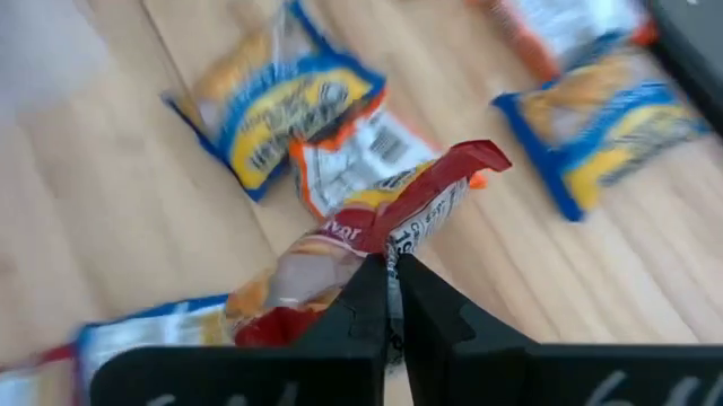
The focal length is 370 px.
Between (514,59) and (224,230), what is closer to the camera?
(224,230)

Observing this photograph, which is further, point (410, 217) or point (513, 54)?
point (513, 54)

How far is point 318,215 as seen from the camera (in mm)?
279

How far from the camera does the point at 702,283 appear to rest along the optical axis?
0.984 feet

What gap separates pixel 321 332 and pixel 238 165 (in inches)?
9.39

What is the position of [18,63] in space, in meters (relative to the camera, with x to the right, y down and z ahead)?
(-0.299, -0.125, 0.321)

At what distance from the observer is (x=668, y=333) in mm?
290

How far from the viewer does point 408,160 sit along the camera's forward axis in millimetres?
274

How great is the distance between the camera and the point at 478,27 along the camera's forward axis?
0.344 meters

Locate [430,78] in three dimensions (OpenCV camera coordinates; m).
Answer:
(0.065, -0.115, 0.331)

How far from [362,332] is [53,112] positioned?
378 millimetres

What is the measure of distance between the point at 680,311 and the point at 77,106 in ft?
1.751

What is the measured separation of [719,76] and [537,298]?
259 millimetres

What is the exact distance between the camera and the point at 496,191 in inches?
12.21

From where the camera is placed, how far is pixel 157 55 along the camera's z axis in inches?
12.90

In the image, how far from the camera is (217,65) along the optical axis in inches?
11.54

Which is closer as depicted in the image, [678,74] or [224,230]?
[224,230]
